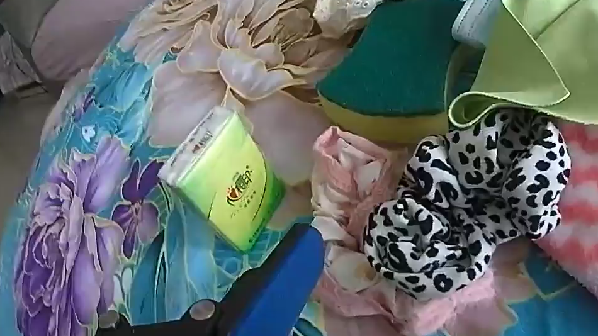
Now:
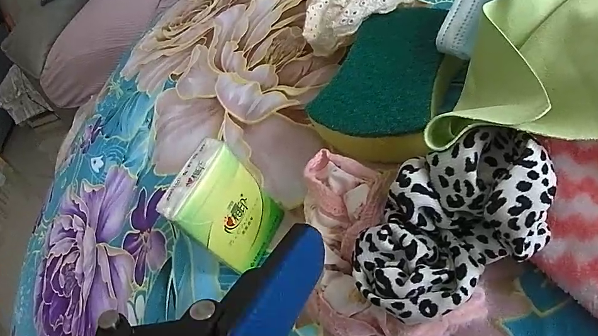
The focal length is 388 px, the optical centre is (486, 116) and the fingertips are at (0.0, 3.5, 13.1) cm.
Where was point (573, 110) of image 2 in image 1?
[587, 99]
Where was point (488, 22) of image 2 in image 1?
[506, 13]
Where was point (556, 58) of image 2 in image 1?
[570, 50]
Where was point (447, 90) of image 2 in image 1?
[457, 78]
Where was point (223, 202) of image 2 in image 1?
[228, 172]
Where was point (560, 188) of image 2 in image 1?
[571, 172]
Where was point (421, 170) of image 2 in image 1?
[440, 147]
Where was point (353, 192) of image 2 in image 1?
[364, 169]
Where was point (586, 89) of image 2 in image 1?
out of view
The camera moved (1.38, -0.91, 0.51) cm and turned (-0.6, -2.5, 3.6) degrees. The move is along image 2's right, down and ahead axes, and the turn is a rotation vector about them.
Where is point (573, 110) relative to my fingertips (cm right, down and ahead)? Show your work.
Same point in image 1: (587, 99)
Lens distortion: small
With the camera's turn undone = (587, 99) rotated by (0.6, 2.5, -3.6) degrees = (604, 88)
Shift in x = 604 - 573 = 31 px
Pixels from centre = 604 - 486 = 118 px
Depth = (focal length · move right - pixels from centre · move ahead) / shift = (388 · 1.38 - 118 · 0.51) / 31 = (535.44 - 60.18) / 31 = 475.26 / 31 = 15.3 cm
Right of the camera = (x - centre x) · depth / focal length = (573 - 486) · 15.3 / 388 = 3.4 cm
Down from the camera = (y - centre y) · depth / focal length = (110 - 116) · 15.3 / 388 = -0.2 cm
From the fingertips = (right, down, depth) - fingertips = (3.4, -0.2, 15.3) - (0.0, 3.5, 13.1) = (3.4, -3.7, 2.2) cm
Between the fingers? no
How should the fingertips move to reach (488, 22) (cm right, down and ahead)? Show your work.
Same point in image 1: (506, 13)
Lens distortion: small
With the camera's turn undone = (506, 13) rotated by (0.6, 2.5, -3.6) degrees = (516, 7)
Shift in x = 516 - 488 = 28 px
Pixels from centre = 516 - 486 = 30 px
Depth = (focal length · move right - pixels from centre · move ahead) / shift = (388 · 1.38 - 30 · 0.51) / 28 = (535.44 - 15.3) / 28 = 520.14 / 28 = 18.6 cm
Right of the camera = (x - centre x) · depth / focal length = (488 - 486) · 18.6 / 388 = 0.1 cm
Down from the camera = (y - centre y) · depth / focal length = (22 - 116) · 18.6 / 388 = -4.5 cm
From the fingertips = (right, down, depth) - fingertips = (0.1, -4.5, 18.6) - (0.0, 3.5, 13.1) = (0.1, -8.0, 5.5) cm
Between the fingers? no
